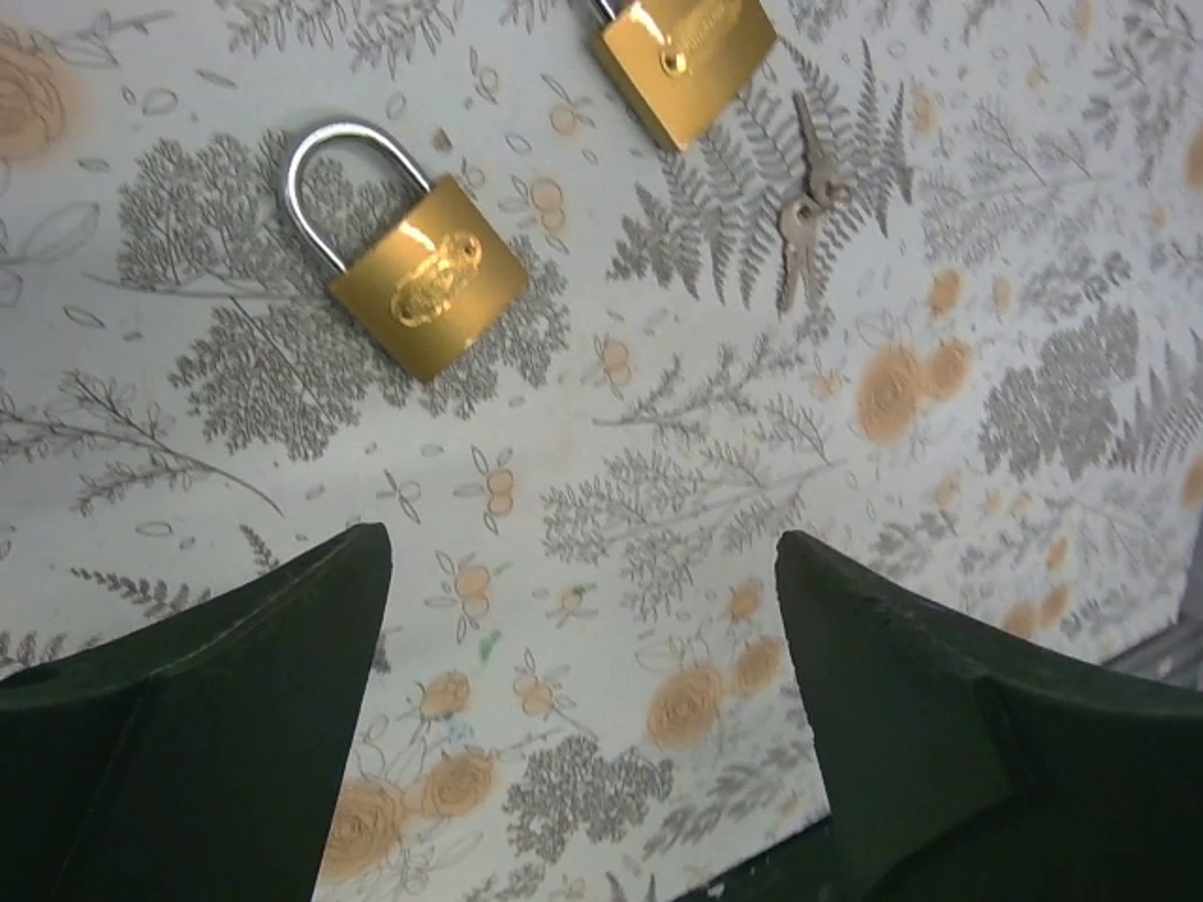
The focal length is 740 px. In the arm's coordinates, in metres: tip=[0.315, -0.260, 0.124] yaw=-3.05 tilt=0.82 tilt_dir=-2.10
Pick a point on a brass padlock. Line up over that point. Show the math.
Brass padlock: at (440, 277)
Where the gripper would land: (409, 448)
Offset right in the image ≈ 0.005 m
Offset up in the image ≈ 0.054 m
Image right, in the arm's axes = (cos(yaw), sin(yaw)) = (cos(-3.05), sin(-3.05)) = (-0.996, -0.091)
Image up, in the arm's axes = (-sin(yaw), cos(yaw)) = (0.091, -0.996)
Move = offset right * image right + offset up * image up = 0.005 * (-0.996, -0.091) + 0.054 * (0.091, -0.996) = (0.000, -0.054) m
Goal = tip + move = (0.315, -0.260) + (0.000, -0.054) = (0.315, -0.314) m
Length of the move = sqrt(0.000^2 + (-0.054)^2) = 0.054 m
Lined up before the move (within 0.02 m)? 0.054 >= 0.02, so no
